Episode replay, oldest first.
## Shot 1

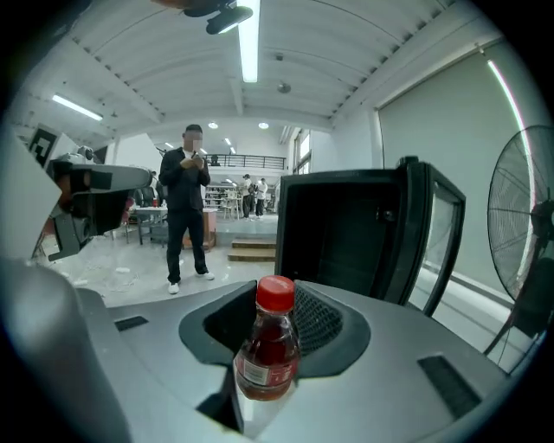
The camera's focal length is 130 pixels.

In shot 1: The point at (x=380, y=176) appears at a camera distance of 0.8 feet.
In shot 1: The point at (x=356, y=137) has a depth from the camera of 5.7 feet.
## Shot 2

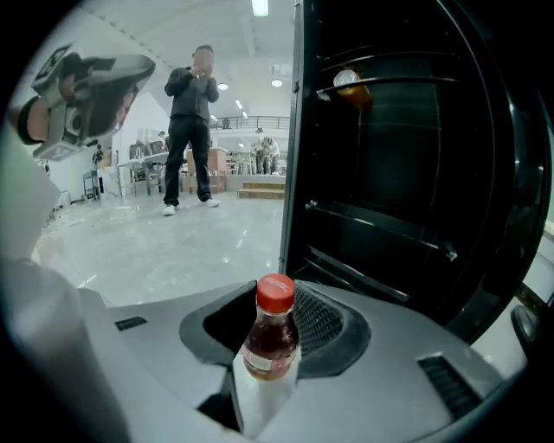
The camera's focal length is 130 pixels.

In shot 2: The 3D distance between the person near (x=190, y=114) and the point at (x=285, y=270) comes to 4.3 feet.
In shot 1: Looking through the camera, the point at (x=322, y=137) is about 9.5 feet away.
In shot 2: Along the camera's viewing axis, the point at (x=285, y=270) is 1.1 feet out.
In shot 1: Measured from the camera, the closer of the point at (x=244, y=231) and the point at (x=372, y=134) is the point at (x=372, y=134).
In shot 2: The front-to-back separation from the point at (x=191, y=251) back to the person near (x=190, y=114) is 0.9 feet.
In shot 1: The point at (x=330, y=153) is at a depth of 8.5 feet.
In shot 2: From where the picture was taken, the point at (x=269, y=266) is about 1.5 feet away.
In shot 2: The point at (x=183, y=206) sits 4.0 feet from the camera.
